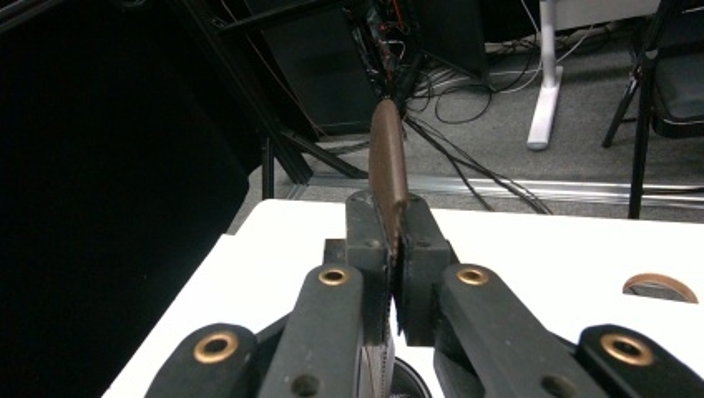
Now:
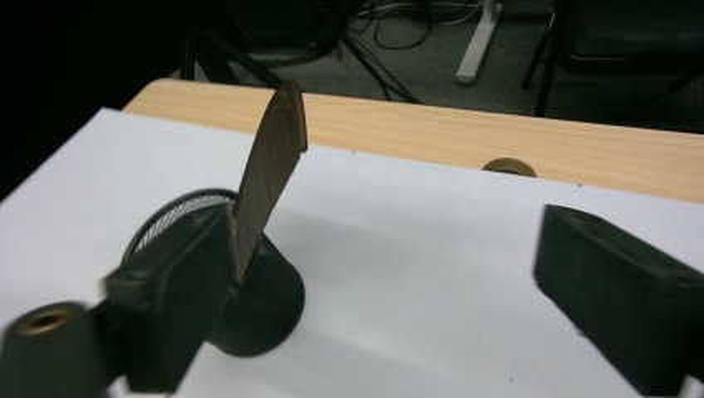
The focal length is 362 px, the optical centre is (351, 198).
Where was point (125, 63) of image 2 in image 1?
[217, 169]
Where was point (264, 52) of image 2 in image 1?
[333, 140]
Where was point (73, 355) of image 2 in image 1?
on the gripper
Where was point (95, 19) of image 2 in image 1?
[194, 136]
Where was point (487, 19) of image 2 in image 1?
[549, 83]
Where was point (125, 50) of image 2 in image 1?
[217, 157]
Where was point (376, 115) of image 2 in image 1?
[484, 228]
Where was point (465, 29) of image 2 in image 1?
[527, 94]
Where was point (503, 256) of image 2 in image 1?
out of view
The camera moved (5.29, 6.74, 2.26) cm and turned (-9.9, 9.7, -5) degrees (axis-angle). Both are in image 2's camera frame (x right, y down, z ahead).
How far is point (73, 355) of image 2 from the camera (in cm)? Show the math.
Same point in image 1: it moves with the camera, so can't triangulate
Estimated depth ~ 5.0 cm
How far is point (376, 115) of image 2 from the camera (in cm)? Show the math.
Same point in image 1: (484, 228)
Lens distortion: small
With the camera's turn undone = (484, 228) rotated by (9.9, -9.7, 5) degrees = (417, 174)
Parallax in y = 174 - 115 = 59 px
Pixels from centre = 174 - 198 = -24 px
Depth = (focal length * move down - pixels from centre * move ahead) / parallax = (362 * 6.74 - (-24) * 2.26) / 59 = (2439.88 - (-54.24)) / 59 = 2494.12 / 59 = 42.3 cm
